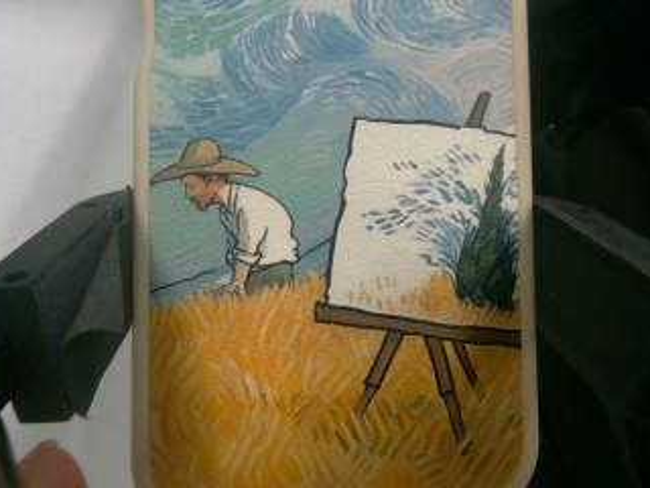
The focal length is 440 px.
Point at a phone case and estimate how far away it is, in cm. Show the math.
Pixel: (334, 332)
Edge pixels: (141, 242), (529, 242)
Span in pixels = 529 - 141 = 388 px
Real span ~ 7.4 cm
Depth = focal length * real span / span in pixels = 440 * 7.4 / 388 = 8.4 cm
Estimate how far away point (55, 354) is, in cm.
6.4
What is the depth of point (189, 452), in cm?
8.0
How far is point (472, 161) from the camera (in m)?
0.085
